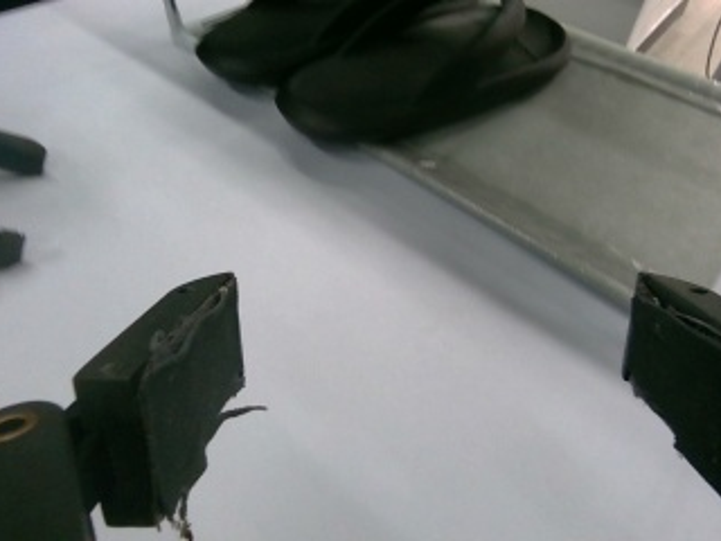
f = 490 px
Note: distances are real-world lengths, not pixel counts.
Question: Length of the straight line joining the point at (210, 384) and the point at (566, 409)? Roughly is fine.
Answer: Roughly 0.19 m.

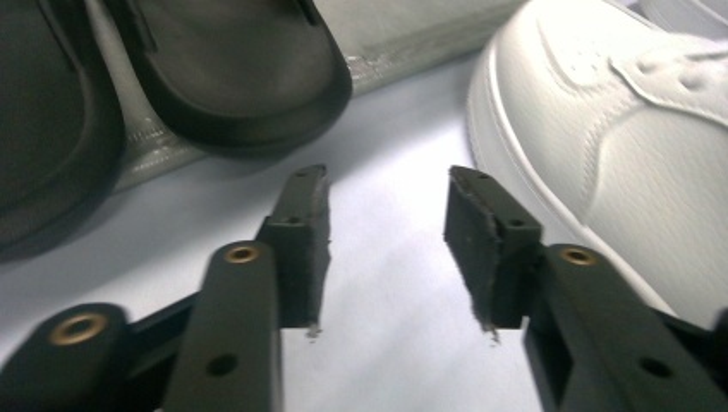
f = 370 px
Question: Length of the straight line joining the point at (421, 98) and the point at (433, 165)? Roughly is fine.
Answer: Roughly 0.05 m.

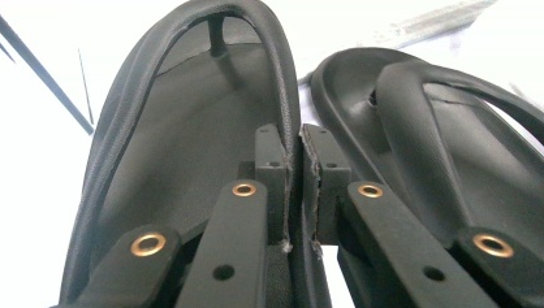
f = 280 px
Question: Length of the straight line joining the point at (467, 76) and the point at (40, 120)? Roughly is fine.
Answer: Roughly 0.30 m.

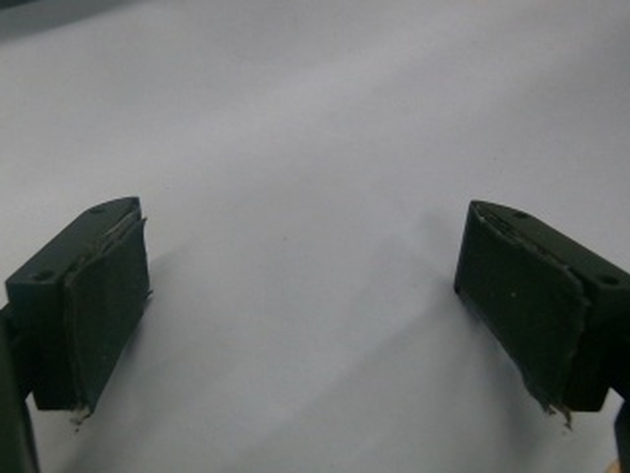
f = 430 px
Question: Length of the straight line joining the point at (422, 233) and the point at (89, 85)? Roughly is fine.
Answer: Roughly 0.12 m.

